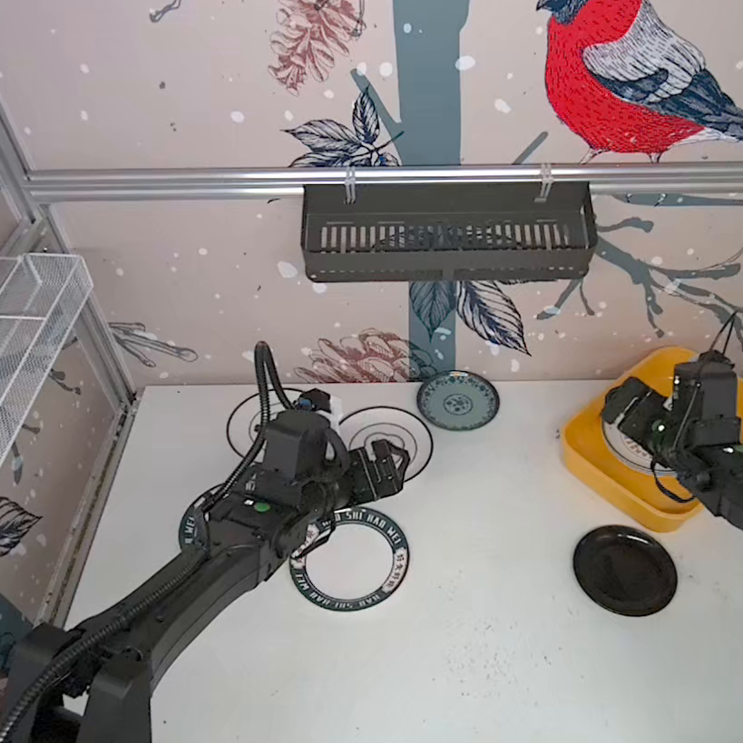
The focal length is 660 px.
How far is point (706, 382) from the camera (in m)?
0.684
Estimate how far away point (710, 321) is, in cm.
116.3
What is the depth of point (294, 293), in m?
1.121
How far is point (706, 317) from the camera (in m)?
1.159
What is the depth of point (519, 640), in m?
0.919
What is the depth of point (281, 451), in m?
0.661
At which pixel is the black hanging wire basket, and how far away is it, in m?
(376, 233), 1.078 m
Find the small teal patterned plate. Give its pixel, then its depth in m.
(452, 400), 1.209 m
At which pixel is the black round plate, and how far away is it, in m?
(618, 568), 1.182 m
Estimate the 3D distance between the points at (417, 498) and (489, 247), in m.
0.424
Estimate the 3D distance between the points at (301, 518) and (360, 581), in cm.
33.4
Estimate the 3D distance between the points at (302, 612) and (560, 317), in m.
0.665
